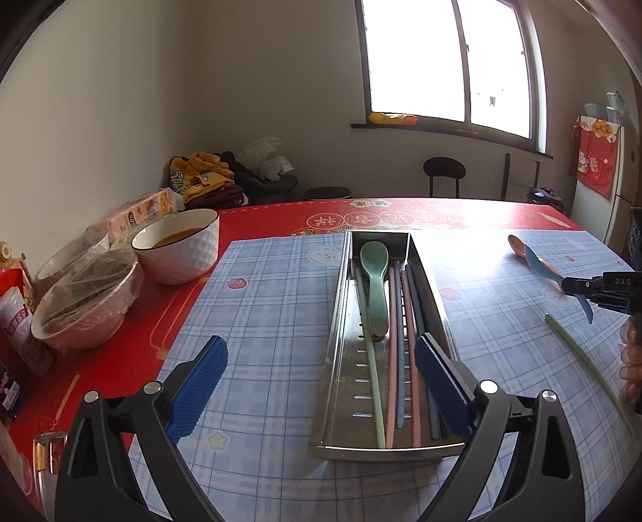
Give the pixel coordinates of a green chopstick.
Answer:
(582, 357)

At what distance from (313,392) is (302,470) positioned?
0.214ft

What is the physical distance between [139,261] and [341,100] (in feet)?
3.899

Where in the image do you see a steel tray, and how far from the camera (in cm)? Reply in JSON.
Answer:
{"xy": [339, 321], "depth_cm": 19.3}

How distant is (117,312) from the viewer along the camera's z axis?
8.18 inches

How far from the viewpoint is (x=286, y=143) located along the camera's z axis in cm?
114.1

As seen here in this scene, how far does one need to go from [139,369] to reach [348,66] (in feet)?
4.561

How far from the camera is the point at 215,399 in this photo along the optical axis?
0.171m

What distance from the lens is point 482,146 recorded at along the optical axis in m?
1.118

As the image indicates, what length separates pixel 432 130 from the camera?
1098 mm

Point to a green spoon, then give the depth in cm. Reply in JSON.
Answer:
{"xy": [375, 281], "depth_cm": 25.5}

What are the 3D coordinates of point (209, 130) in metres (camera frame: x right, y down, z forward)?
(-0.582, -0.724, 1.072)

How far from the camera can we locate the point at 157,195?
55.3 centimetres

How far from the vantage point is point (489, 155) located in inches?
44.98

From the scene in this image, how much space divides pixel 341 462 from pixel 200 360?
119mm

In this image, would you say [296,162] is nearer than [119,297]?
No

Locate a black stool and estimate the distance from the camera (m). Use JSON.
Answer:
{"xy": [443, 171], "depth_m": 1.130}

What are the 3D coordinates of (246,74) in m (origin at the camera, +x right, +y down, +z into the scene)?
(-0.372, -0.980, 0.939)

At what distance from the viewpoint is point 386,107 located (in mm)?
1156

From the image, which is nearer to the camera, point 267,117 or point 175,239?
point 175,239
